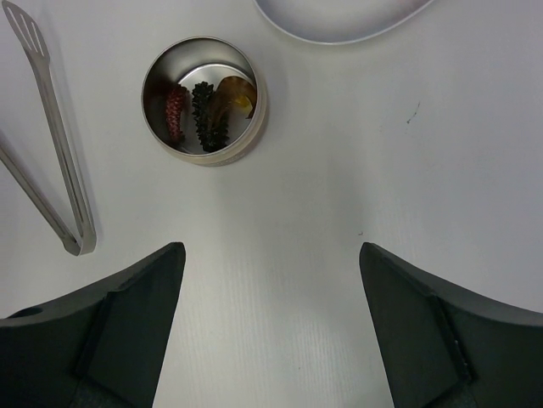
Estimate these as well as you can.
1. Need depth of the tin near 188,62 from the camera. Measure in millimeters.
335 millimeters
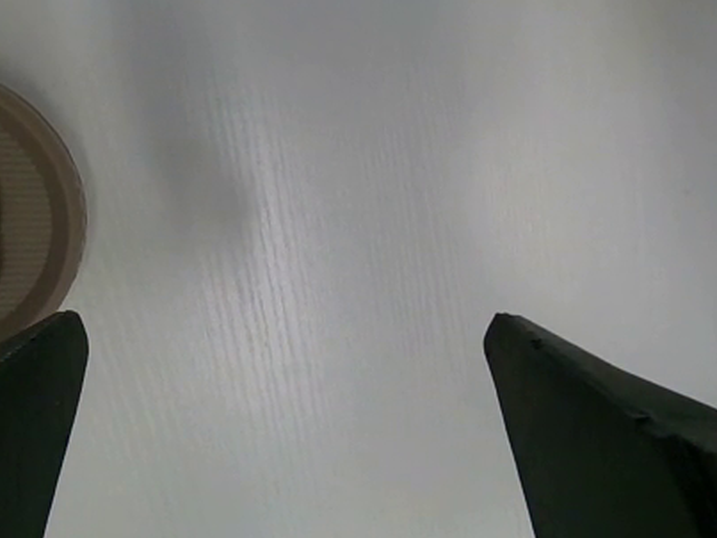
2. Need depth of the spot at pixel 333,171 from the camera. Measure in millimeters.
296 millimeters
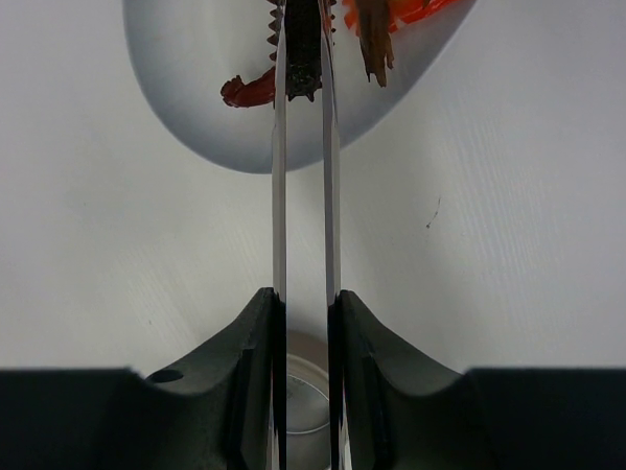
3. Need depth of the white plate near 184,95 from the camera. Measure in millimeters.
269 millimeters
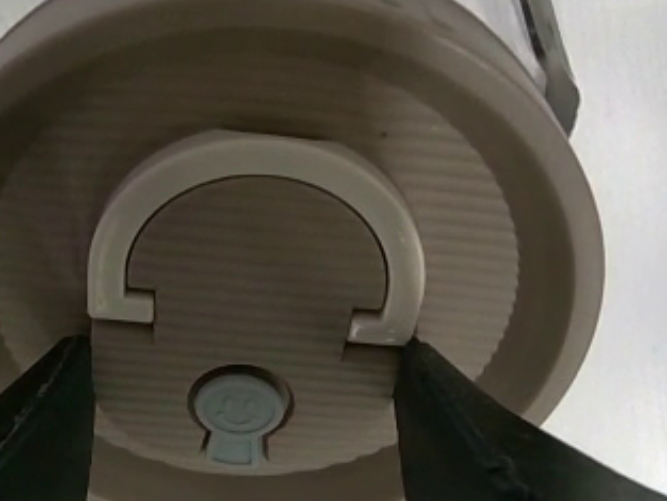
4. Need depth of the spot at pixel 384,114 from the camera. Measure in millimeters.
121 millimeters
